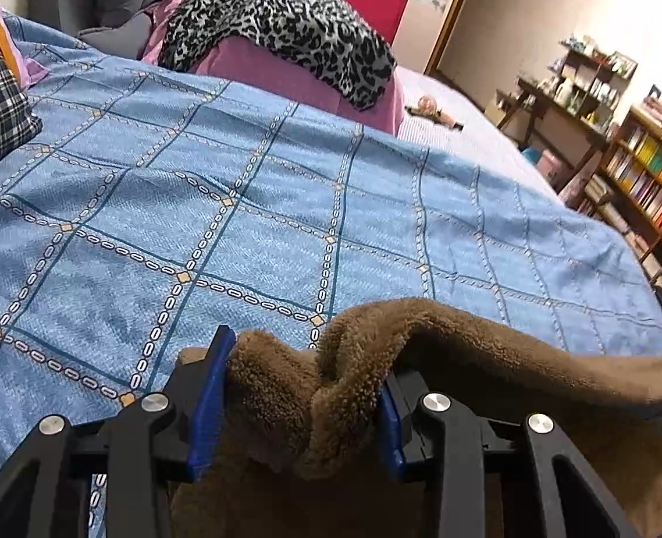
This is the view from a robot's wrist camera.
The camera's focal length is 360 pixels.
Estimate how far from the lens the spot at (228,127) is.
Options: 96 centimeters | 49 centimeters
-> 49 centimeters
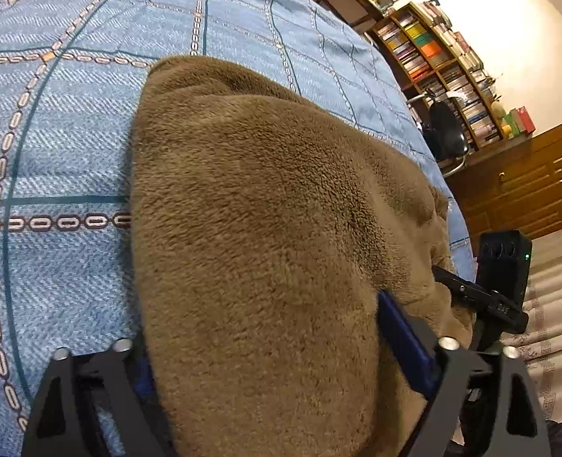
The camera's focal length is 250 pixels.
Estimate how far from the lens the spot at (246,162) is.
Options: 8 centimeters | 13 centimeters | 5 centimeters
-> 8 centimeters
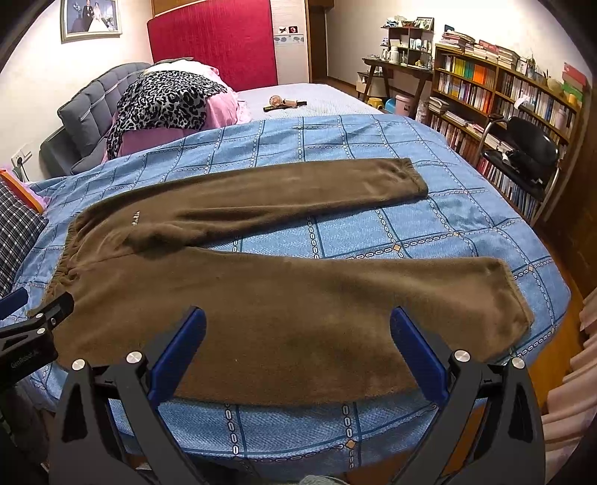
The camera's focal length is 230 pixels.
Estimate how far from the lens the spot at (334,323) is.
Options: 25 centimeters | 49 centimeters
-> 25 centimeters
